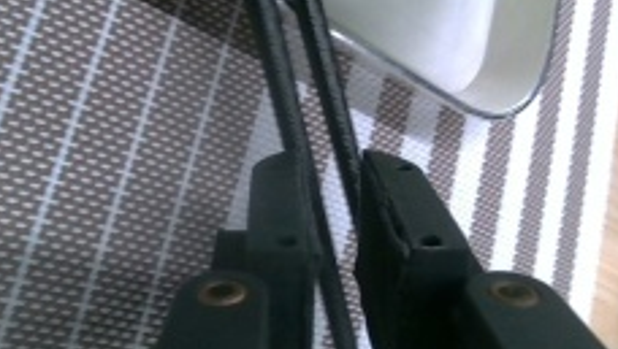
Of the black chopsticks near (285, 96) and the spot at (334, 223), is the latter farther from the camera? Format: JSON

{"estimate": true}

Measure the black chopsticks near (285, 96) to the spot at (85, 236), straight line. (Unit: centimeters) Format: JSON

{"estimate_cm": 4.8}

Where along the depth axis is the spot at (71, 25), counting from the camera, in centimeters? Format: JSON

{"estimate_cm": 10.9}

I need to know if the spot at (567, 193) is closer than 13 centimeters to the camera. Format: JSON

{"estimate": false}

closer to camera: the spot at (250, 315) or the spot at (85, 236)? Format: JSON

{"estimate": "spot at (250, 315)"}

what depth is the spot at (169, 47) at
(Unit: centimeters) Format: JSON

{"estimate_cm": 12.1}

